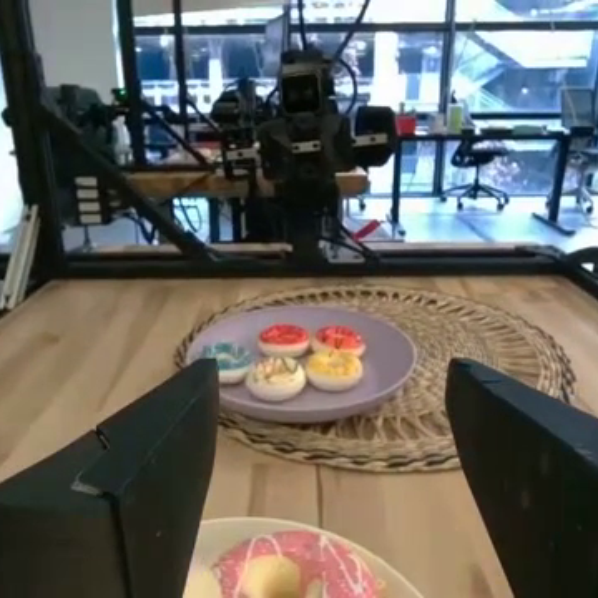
**Question:** How far is it, along the gripper's heading, from the fingertips to the donut at [283, 339] (centimetres)? Leave out the unit.
**Answer:** 35.5

**Question:** Does the donut at [283, 339] lie left or right of the jaws?
**Answer:** left

